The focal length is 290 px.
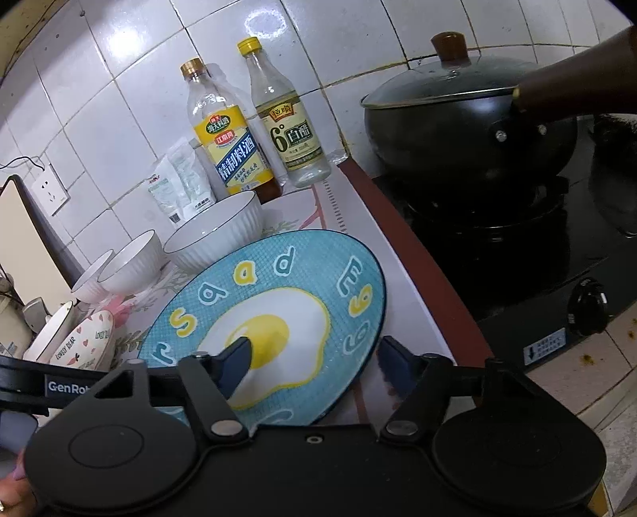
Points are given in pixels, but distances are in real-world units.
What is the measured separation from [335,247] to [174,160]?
0.362 metres

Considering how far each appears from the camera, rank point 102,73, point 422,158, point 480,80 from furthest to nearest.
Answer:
point 102,73, point 422,158, point 480,80

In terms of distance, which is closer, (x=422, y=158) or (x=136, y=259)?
(x=422, y=158)

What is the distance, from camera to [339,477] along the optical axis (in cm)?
4.4

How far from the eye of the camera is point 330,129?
0.445m

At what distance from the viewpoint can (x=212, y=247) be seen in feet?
0.862

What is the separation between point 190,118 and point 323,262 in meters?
0.335

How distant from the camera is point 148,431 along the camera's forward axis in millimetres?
50

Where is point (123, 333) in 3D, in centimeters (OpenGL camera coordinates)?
(-24.9, -7.6, -32.3)

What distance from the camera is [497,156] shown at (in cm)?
19.4

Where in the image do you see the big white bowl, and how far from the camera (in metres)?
(217, 234), 0.258 metres

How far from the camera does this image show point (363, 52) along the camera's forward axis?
0.367 meters

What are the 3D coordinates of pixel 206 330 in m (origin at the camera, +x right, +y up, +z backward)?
(-0.094, -0.048, -0.242)

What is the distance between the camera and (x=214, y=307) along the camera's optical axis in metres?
0.258

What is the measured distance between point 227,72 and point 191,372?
464 mm

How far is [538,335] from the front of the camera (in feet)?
0.662

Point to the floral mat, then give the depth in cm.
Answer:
(398,278), 21.5 cm

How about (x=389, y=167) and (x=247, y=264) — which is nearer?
(x=247, y=264)

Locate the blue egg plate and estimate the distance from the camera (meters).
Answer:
(278,314), 0.228 meters

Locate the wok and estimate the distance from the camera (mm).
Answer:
[469,131], 193 mm

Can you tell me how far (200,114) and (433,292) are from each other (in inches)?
15.50
